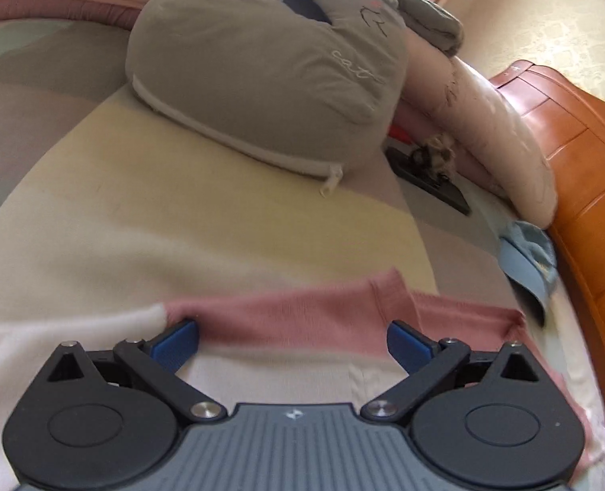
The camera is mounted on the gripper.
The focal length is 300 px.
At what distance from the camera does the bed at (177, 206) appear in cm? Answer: 17.6 centimeters
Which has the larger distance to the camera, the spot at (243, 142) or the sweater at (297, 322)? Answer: The spot at (243, 142)
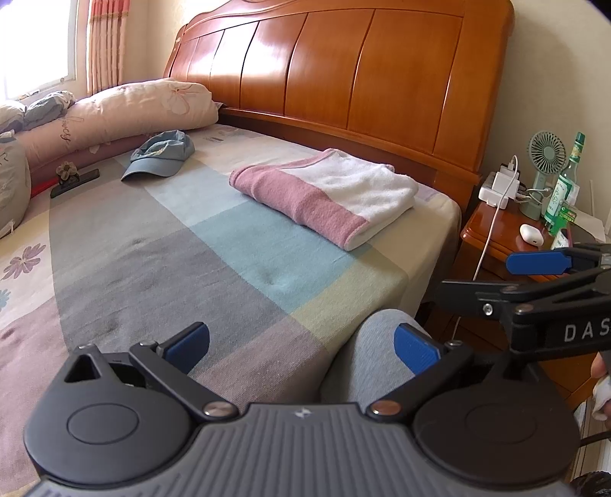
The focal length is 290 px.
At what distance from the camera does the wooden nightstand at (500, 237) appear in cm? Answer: 40.9 centimeters
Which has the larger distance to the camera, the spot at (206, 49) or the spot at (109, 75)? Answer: The spot at (109, 75)
